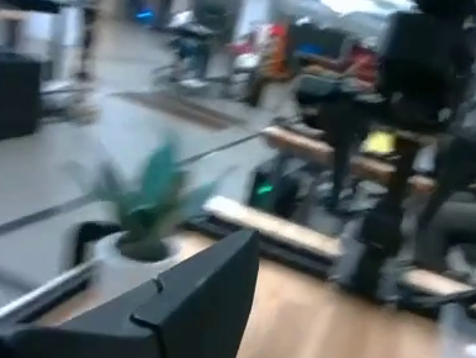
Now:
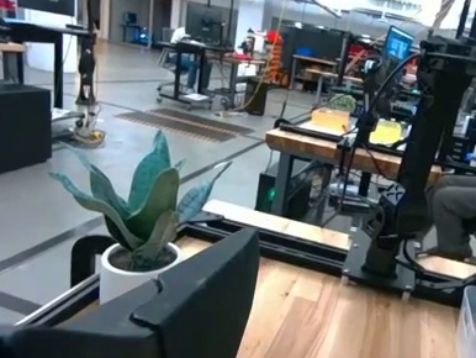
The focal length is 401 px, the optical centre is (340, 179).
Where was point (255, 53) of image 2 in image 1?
[258, 45]
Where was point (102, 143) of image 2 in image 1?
[95, 120]
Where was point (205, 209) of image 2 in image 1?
[205, 205]
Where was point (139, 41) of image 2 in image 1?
[140, 21]
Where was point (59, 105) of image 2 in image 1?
[55, 78]
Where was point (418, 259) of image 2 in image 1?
[403, 272]
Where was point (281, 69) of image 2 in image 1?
[283, 63]
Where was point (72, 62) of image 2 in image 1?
[71, 35]
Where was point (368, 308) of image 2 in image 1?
[353, 315]
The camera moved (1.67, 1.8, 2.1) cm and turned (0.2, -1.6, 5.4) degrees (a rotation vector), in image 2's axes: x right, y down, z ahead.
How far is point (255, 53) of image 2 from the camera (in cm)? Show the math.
In image 1: (258, 45)
Lens distortion: small
Corrected for the turn = (258, 45) rotated by (-0.2, 1.6, -5.4) degrees = (258, 55)
Disparity in x = 258 - 255 = 3 px, too small to triangulate
Depth by eye ≈ 509.7 cm
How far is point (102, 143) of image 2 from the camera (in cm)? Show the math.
In image 1: (95, 120)
Lens distortion: small
Corrected for the turn = (95, 120) rotated by (-0.2, 1.6, -5.4) degrees = (106, 145)
Disparity in x = 106 - 102 = 4 px, too small to triangulate
Depth by eye ≈ 369.0 cm
